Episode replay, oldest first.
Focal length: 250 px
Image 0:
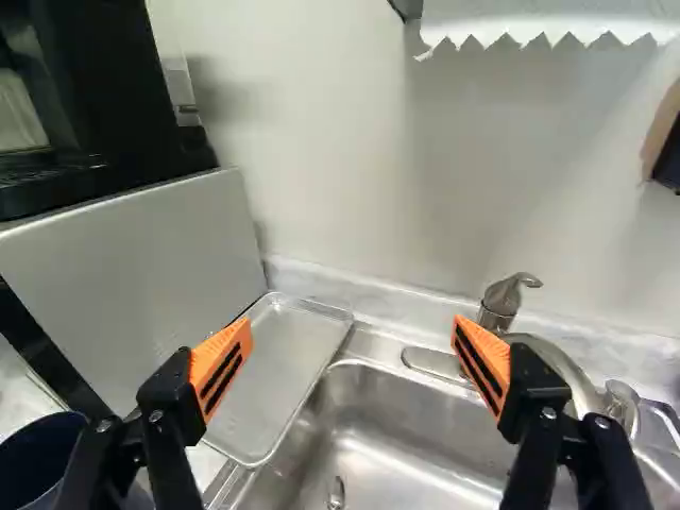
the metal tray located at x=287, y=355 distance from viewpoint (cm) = 50
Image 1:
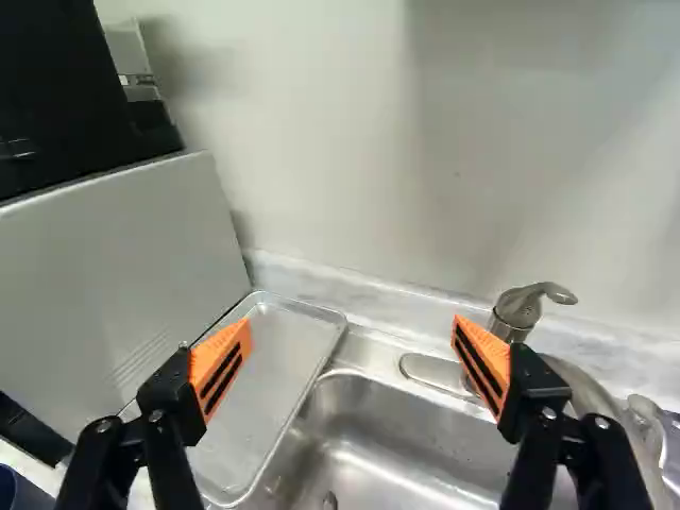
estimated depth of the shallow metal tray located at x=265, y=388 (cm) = 41
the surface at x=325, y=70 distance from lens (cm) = 35
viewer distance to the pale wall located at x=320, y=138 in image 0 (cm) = 46
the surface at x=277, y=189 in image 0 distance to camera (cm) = 55
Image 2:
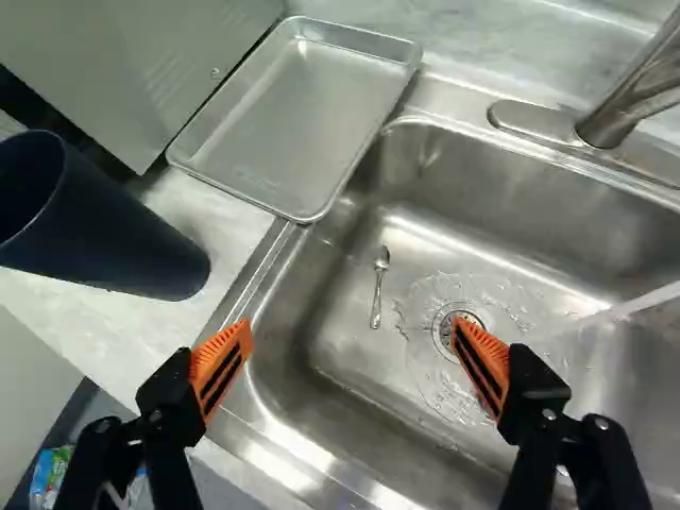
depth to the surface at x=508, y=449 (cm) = 40
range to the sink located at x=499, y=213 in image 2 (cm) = 41
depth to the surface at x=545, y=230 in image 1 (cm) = 35
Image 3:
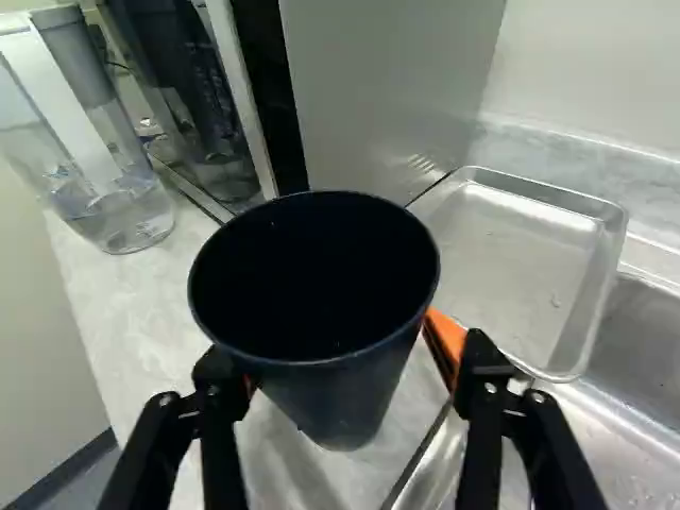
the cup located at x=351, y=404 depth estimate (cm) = 10
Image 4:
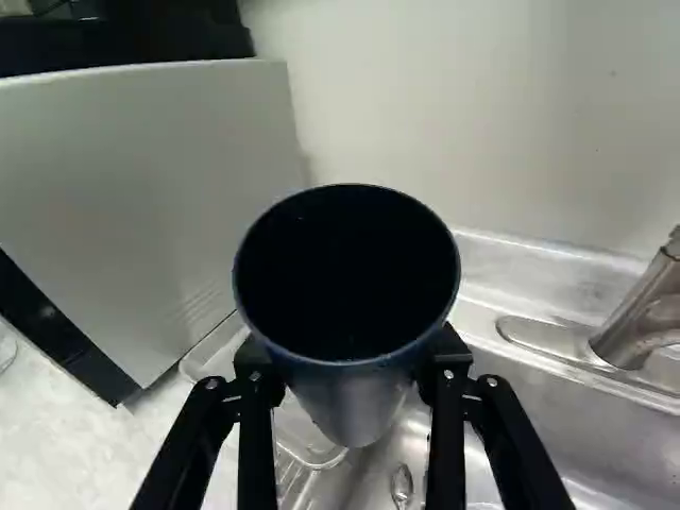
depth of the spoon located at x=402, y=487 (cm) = 38
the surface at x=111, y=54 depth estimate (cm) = 20
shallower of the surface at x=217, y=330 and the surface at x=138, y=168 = surface at x=138, y=168
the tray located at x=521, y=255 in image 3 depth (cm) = 32
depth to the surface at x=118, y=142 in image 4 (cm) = 20
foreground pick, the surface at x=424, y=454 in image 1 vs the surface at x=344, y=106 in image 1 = surface at x=344, y=106 in image 1
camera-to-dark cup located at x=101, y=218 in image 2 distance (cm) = 16
